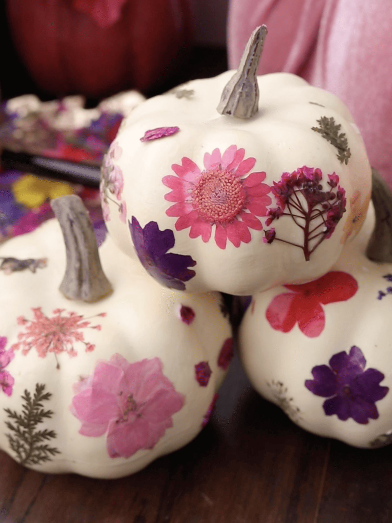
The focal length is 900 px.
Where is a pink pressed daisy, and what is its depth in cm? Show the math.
Pixel: (218, 197)
Edges: (163, 182), (269, 203)
Size in pixels = √((269 - 163)² + (203 - 182)²) = 108 px
True size ≈ 3.4 cm
Depth = focal length · true size / size in pixels = 900 · 3.4 / 108 = 28.3 cm
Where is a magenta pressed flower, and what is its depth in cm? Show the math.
Pixel: (126, 404)
Edges: (71, 409), (184, 398)
Size in pixels = √((184 - 71)² + (409 - 398)²) = 114 px
True size ≈ 3.9 cm
Depth = focal length · true size / size in pixels = 900 · 3.9 / 114 = 30.8 cm
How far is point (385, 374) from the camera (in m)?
0.309
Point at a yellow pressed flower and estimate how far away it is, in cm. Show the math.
Pixel: (38, 190)
Edges: (12, 191), (71, 189)
Size in pixels = √((71 - 12)² + (191 - 189)²) = 59 px
True size ≈ 3.5 cm
Depth = focal length · true size / size in pixels = 900 · 3.5 / 59 = 53.4 cm
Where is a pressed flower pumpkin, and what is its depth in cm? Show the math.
Pixel: (238, 179)
Edges: (102, 181), (370, 174)
Size in pixels = √((370 - 102)² + (181 - 174)²) = 268 px
True size ≈ 8.6 cm
Depth = focal length · true size / size in pixels = 900 · 8.6 / 268 = 28.9 cm
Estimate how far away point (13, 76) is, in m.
0.678
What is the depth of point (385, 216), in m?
0.329
